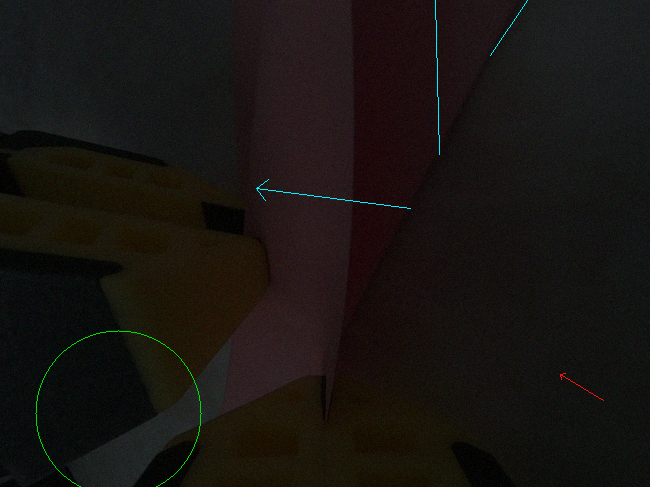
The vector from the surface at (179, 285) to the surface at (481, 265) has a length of 2 inches.
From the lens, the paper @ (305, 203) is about 4 inches away.
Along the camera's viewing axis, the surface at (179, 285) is 3 inches out.
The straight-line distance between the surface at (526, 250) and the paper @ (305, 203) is 2 inches.
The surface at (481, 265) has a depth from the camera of 3 inches.
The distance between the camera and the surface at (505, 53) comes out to 3 inches.
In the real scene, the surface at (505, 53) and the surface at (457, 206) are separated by 1 inch, point to point.
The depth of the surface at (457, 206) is 3 inches.
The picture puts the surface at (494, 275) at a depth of 3 inches.
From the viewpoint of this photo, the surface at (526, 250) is 3 inches away.
